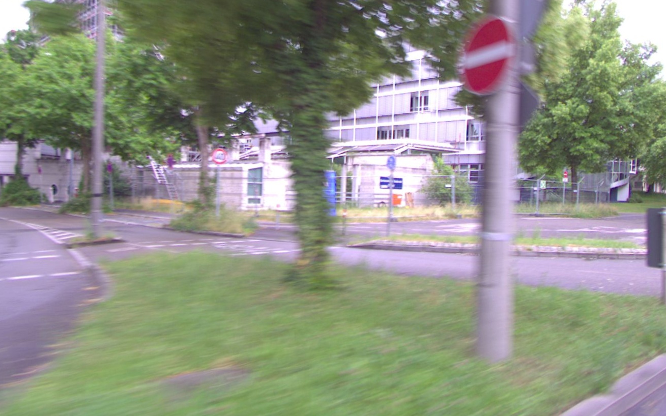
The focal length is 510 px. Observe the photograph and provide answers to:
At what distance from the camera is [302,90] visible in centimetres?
624

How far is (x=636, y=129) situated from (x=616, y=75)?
133 inches

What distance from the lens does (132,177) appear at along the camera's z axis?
41.7 metres

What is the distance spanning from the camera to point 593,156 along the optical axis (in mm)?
31230

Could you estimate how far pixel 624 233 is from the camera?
17533 millimetres

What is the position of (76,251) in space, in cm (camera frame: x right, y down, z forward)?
(-646, 105, 1258)

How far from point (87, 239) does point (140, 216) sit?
12.8 meters

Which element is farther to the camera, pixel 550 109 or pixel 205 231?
pixel 550 109

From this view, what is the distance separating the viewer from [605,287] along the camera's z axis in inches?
339

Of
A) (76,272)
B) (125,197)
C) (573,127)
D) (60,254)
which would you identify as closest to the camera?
(76,272)

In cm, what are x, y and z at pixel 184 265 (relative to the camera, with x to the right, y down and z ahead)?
(-245, 91, 828)

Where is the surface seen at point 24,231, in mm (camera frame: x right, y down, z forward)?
(-11008, 801, 17783)

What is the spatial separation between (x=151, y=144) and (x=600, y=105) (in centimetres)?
2831

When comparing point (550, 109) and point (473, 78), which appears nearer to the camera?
point (473, 78)

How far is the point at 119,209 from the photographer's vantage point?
29.7 meters

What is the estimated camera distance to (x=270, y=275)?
712 centimetres

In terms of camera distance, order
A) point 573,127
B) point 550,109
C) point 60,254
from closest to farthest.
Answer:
point 60,254 → point 573,127 → point 550,109

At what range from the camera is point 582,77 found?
3423 centimetres

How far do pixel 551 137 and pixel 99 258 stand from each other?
2868cm

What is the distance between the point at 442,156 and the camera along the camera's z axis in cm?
4608

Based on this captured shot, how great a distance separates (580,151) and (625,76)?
5.14 m

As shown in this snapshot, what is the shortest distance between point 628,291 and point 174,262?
766cm

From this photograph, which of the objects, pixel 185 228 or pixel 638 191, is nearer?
pixel 185 228
